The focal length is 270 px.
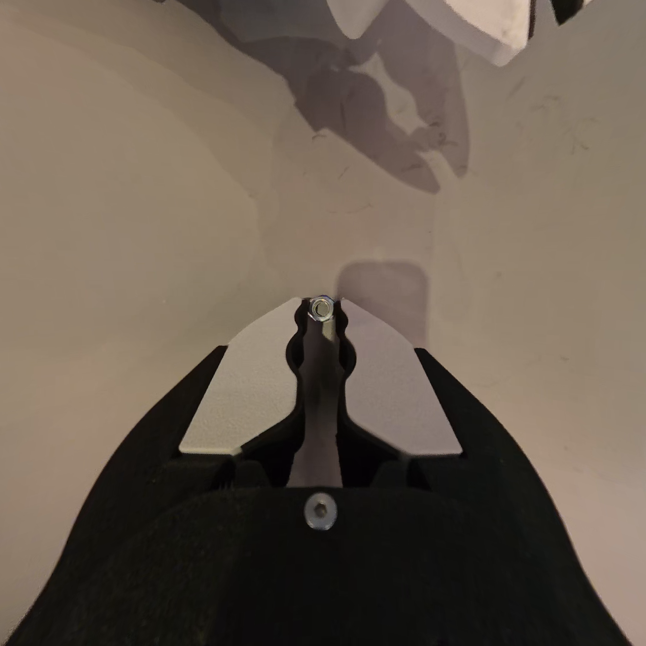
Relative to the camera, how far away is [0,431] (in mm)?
145

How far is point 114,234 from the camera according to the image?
0.154 meters

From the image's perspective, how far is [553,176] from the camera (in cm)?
15.0

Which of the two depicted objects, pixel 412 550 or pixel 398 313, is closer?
pixel 412 550

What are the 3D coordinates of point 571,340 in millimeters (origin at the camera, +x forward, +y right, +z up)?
(143, 131, -9)

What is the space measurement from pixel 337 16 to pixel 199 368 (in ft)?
0.415

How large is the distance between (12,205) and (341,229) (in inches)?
7.47

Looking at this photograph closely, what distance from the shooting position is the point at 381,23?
16.1 cm

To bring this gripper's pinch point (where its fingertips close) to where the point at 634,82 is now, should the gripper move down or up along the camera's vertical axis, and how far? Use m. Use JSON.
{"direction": "up", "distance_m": 0.126}

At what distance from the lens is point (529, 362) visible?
0.142 metres

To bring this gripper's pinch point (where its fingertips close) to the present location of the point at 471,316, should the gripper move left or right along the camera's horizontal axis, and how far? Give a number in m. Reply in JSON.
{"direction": "right", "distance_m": 0.081}

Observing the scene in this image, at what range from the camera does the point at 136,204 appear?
0.155m

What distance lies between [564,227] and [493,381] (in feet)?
0.305

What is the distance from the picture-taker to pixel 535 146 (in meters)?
0.152

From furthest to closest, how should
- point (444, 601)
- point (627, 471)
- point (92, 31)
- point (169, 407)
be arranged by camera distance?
point (92, 31), point (627, 471), point (169, 407), point (444, 601)

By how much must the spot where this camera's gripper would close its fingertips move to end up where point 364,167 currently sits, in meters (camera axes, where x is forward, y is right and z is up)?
(0.011, 0.024, 0.078)

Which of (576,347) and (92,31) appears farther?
(92,31)

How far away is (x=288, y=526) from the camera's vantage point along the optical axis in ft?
0.153

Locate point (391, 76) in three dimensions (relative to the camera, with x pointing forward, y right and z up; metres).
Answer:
(0.158, 0.040, 0.143)

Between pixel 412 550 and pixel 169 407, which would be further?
pixel 169 407

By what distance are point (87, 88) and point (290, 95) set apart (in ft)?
0.400

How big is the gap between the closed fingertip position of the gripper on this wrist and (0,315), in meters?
0.179

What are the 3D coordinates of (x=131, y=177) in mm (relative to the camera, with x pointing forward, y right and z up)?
(156, -110, 84)

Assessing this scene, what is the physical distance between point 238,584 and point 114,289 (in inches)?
6.38

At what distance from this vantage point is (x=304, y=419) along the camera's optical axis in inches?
3.17

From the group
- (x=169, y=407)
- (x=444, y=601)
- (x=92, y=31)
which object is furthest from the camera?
(x=92, y=31)

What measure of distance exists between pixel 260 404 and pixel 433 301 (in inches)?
4.39
